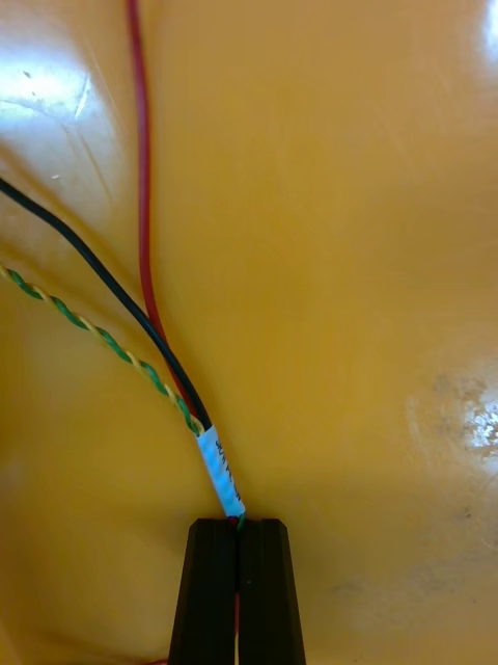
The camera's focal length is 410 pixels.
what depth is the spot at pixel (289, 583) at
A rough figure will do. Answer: Depth: 8 centimeters.
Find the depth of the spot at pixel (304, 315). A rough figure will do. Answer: Roughly 8 centimeters from the viewpoint.
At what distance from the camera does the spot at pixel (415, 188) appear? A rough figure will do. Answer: It's 7 centimeters away.
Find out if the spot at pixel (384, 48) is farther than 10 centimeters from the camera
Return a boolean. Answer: false
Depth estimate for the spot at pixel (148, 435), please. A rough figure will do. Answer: I'd estimate 9 centimeters.
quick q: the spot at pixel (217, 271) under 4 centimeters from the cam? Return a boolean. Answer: false
